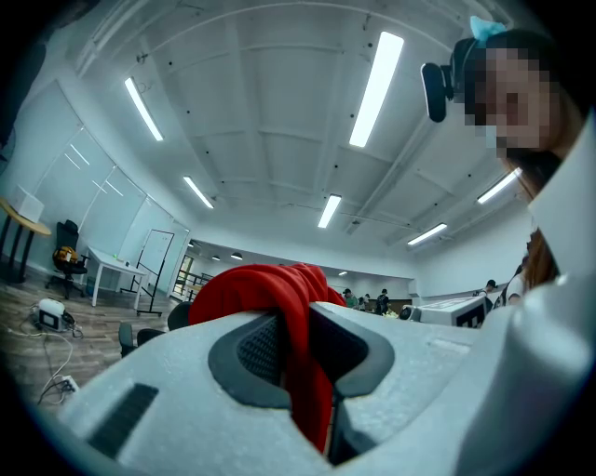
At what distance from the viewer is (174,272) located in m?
3.82

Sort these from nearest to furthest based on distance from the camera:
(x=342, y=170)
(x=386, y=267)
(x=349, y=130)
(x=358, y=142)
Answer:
1. (x=358, y=142)
2. (x=349, y=130)
3. (x=342, y=170)
4. (x=386, y=267)

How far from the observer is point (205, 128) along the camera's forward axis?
2279 mm

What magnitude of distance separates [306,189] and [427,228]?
3.89 metres

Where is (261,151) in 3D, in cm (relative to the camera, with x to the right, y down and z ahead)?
(-80.9, -186.1, 277.7)

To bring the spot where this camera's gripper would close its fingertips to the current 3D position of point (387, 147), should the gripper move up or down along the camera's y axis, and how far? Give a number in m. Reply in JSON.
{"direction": "up", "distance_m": 1.679}

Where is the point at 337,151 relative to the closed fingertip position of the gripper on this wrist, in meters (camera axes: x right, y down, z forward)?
(0.782, -1.734, 2.390)

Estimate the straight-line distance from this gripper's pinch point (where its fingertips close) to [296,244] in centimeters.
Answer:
453.9

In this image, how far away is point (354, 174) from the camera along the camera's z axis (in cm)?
290.0

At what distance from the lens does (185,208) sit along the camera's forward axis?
392.8 cm

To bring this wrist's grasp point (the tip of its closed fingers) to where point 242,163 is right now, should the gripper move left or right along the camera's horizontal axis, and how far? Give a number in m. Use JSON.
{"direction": "left", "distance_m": 1.408}

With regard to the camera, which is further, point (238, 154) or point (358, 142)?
point (238, 154)

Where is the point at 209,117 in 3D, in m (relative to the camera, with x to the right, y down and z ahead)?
(-1.775, -2.383, 2.054)

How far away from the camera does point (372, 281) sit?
5383 millimetres

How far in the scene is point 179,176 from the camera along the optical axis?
3304mm

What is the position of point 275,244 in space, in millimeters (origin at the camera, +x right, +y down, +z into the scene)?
(-751, 327, 4583)

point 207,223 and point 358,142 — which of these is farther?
point 207,223

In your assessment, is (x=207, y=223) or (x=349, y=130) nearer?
(x=349, y=130)

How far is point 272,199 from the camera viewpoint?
4316 millimetres

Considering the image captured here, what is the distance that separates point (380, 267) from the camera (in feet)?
14.82

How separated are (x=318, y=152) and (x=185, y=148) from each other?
3123 millimetres

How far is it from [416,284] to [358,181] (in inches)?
180.78

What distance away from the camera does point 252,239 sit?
180.85 inches

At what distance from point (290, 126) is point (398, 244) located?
543.3 centimetres

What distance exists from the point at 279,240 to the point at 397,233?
4.09 metres

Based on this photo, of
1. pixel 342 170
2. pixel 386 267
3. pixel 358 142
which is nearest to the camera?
pixel 358 142

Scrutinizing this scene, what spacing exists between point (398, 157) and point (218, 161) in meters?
4.06
